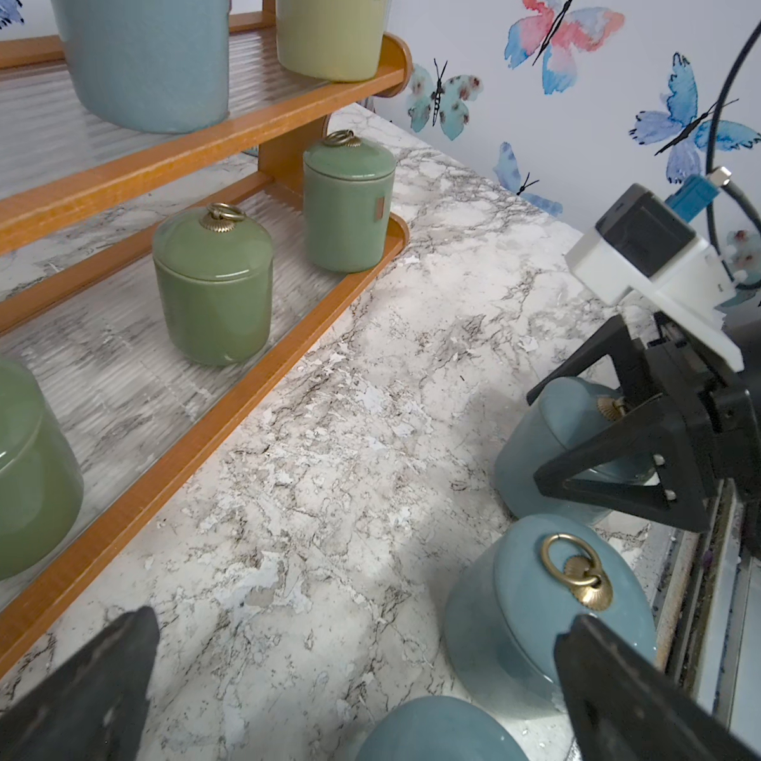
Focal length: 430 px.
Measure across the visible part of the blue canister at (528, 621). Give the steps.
True size ≈ 9.8 cm
Opposite edges: (452, 665), (627, 566)
Size in pixels = √((627 − 452)² + (665 − 566)²) = 201 px
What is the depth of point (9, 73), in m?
0.226
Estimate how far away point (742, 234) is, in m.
0.560
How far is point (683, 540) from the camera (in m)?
0.325
